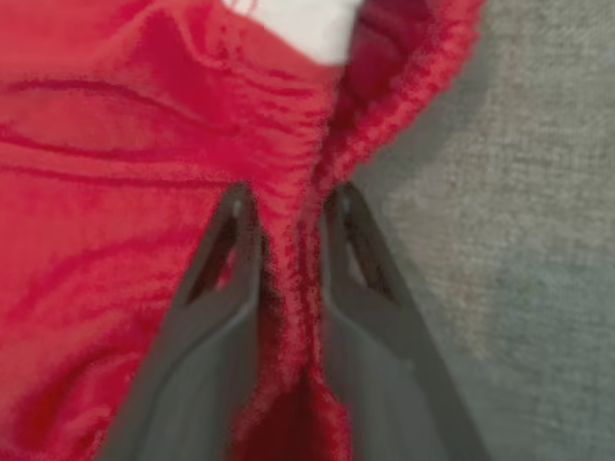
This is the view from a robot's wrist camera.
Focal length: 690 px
the surface at [594, 31] distance from lens (cm) = 10.2
3D distance between the surface at [113, 70] and the surface at [214, 62] (cm) = 2.2
the surface at [113, 70] depth value (cm) = 11.0
the surface at [246, 92] range from camera (cm) = 9.7
the surface at [246, 92] → the surface at [452, 320] length (cm) = 4.5
foreground pick, the surface at [210, 331] vs the surface at [531, 206] = surface at [210, 331]
sensor-to-surface at [452, 320] distance (cm) = 10.6
true distance the surface at [210, 331] to the surface at [531, 206] (cm) = 5.4
